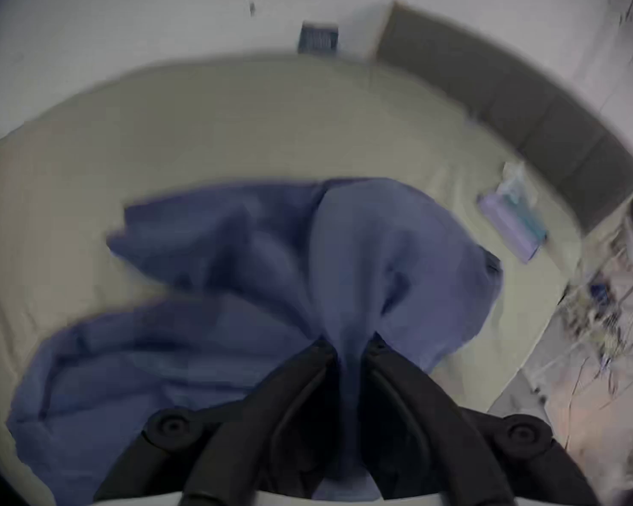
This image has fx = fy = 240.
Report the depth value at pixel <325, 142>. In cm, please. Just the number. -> 38.9
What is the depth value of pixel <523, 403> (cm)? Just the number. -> 60.1
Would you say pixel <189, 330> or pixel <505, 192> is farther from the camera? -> pixel <505, 192>
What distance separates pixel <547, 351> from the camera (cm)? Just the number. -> 67.9
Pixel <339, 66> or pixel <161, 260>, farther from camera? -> pixel <339, 66>
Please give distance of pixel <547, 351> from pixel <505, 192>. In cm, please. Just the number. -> 87.2
